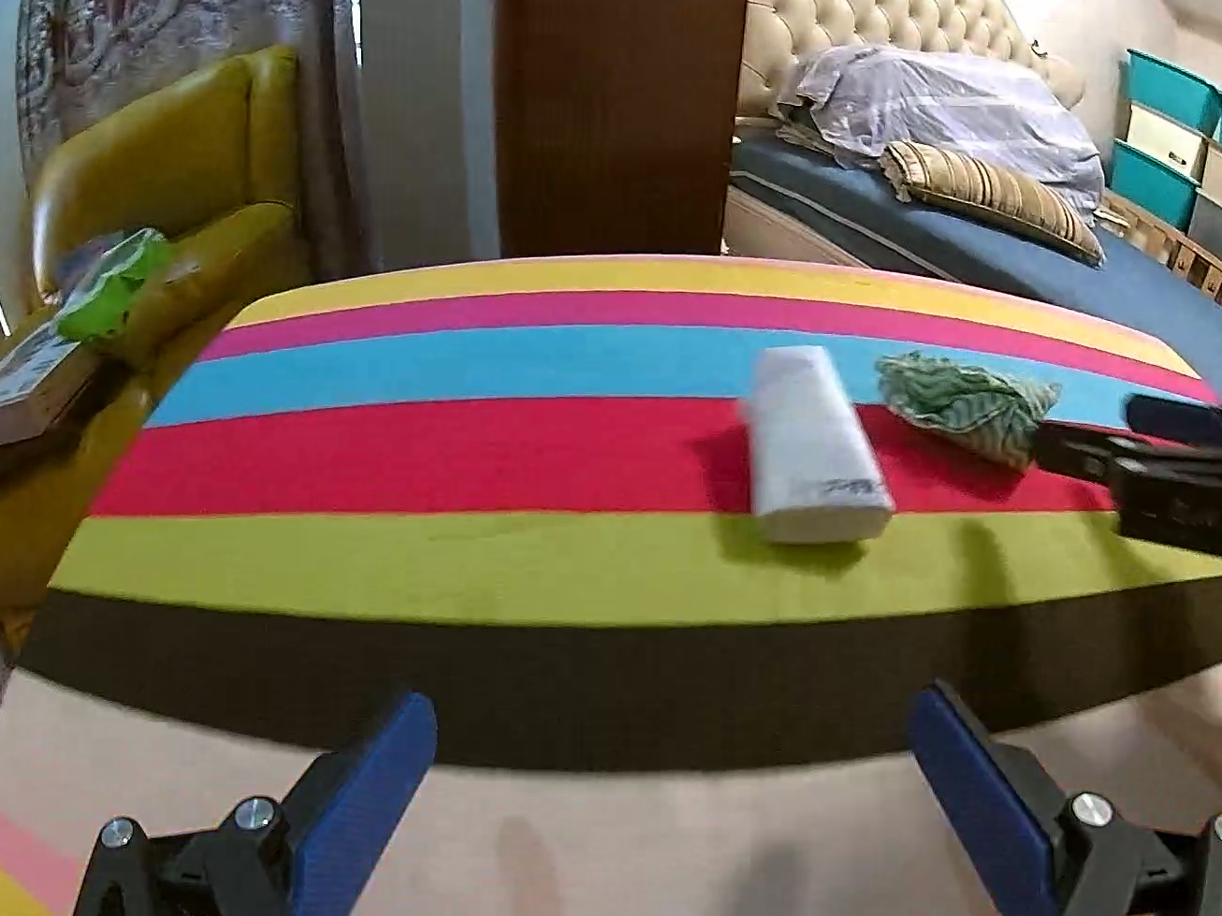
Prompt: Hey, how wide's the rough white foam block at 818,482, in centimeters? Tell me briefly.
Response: The width across the rough white foam block at 818,482 works out to 3.8 cm.

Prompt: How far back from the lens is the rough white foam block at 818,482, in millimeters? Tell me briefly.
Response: The rough white foam block at 818,482 lies at roughly 170 mm from the camera.

